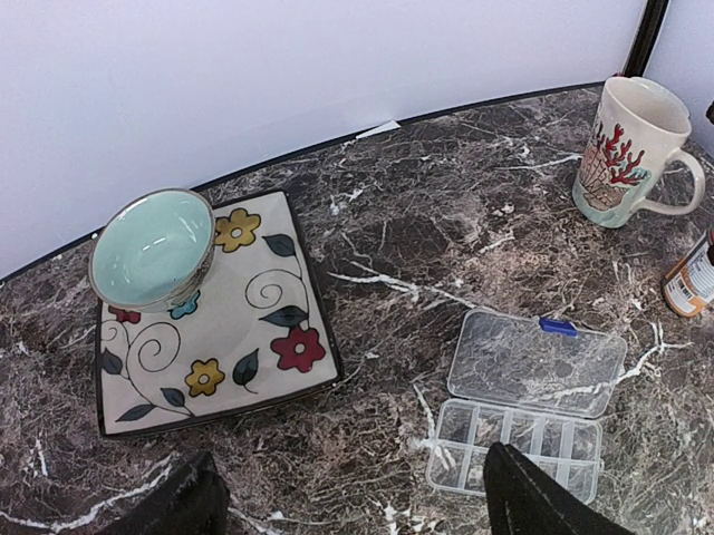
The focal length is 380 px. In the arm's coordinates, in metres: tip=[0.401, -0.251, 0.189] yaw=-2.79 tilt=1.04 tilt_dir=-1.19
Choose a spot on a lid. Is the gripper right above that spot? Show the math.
Lid: pixel (541, 365)
Spot straight below the gripper: (368, 492)
Gap right in the picture ~ 0.142 m
Gap up in the picture ~ 0.086 m
Picture right, in the arm's axes = (cos(yaw), sin(yaw)) = (cos(-2.79), sin(-2.79)) = (-0.939, -0.344)
Picture up, in the arm's axes = (-sin(yaw), cos(yaw)) = (0.344, -0.939)
Move = gap right * picture right + gap up * picture up = 0.142 * (-0.939, -0.344) + 0.086 * (0.344, -0.939) = (-0.104, -0.130) m
Goal = tip + move = (0.401, -0.251) + (-0.104, -0.130) = (0.297, -0.381) m
Distance to move = sqrt((-0.104)**2 + (-0.130)**2) = 0.166 m
Lined up (within 0.02 m)? 0.166 >= 0.02, so no
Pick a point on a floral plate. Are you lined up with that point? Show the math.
Floral plate: pixel (249, 344)
Spot straight below the gripper: (368, 492)
Gap right in the picture ~ -0.091 m
Gap up in the picture ~ 0.112 m
Picture right, in the arm's axes = (cos(yaw), sin(yaw)) = (cos(-2.79), sin(-2.79)) = (-0.939, -0.344)
Picture up, in the arm's axes = (-sin(yaw), cos(yaw)) = (0.344, -0.939)
Move = gap right * picture right + gap up * picture up = -0.091 * (-0.939, -0.344) + 0.112 * (0.344, -0.939) = (0.124, -0.074) m
Goal = tip + move = (0.401, -0.251) + (0.124, -0.074) = (0.525, -0.325) m
Distance to move = sqrt(0.124**2 + (-0.074)**2) = 0.144 m
Lined up (within 0.02 m)? 0.144 >= 0.02, so no
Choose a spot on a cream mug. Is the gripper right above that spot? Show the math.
Cream mug: pixel (643, 127)
Spot straight below the gripper: (368, 492)
Gap right in the picture ~ 0.241 m
Gap up in the picture ~ 0.222 m
Picture right, in the arm's axes = (cos(yaw), sin(yaw)) = (cos(-2.79), sin(-2.79)) = (-0.939, -0.344)
Picture up, in the arm's axes = (-sin(yaw), cos(yaw)) = (0.344, -0.939)
Move = gap right * picture right + gap up * picture up = 0.241 * (-0.939, -0.344) + 0.222 * (0.344, -0.939) = (-0.150, -0.291) m
Goal = tip + move = (0.401, -0.251) + (-0.150, -0.291) = (0.251, -0.542) m
Distance to move = sqrt((-0.150)**2 + (-0.291)**2) = 0.327 m
Lined up (within 0.02 m)? 0.327 >= 0.02, so no
